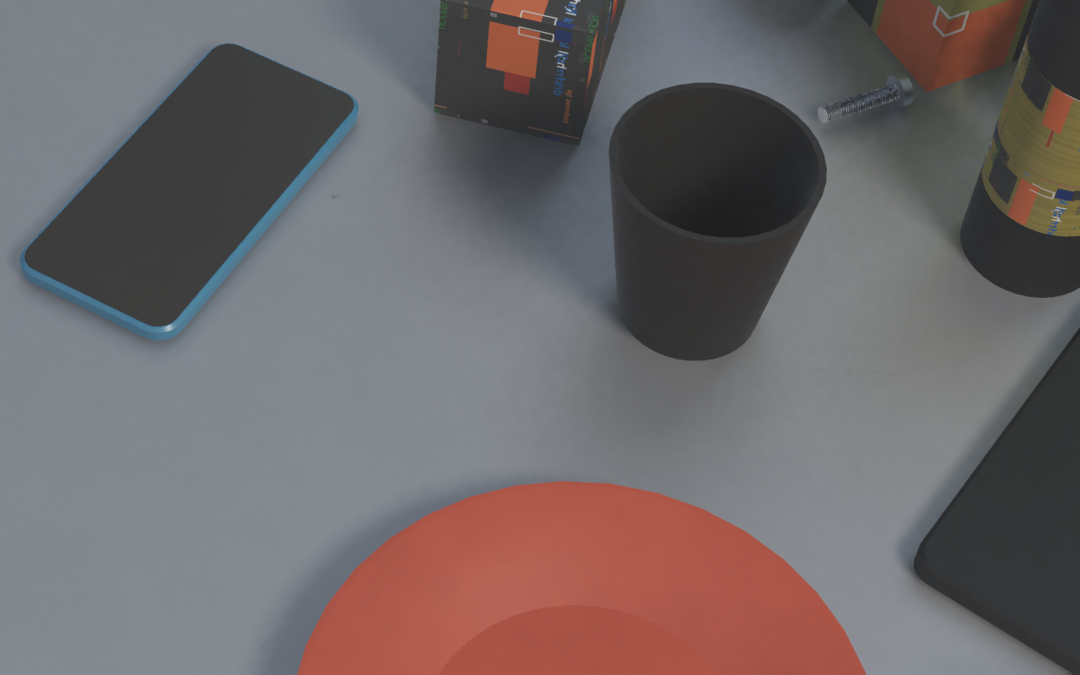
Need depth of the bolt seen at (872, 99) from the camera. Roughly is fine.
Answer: Roughly 39 in.
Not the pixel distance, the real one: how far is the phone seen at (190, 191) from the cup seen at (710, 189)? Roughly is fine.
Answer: That's roughly 9 in.
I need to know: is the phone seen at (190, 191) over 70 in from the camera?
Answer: No
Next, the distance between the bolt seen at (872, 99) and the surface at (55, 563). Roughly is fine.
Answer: Around 16 in.
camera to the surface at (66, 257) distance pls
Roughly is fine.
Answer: 35 in from the camera.
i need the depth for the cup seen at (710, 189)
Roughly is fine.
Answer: 35 in.
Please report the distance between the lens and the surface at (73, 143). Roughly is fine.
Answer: About 37 in.
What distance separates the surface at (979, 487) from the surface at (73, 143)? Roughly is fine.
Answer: ~16 in
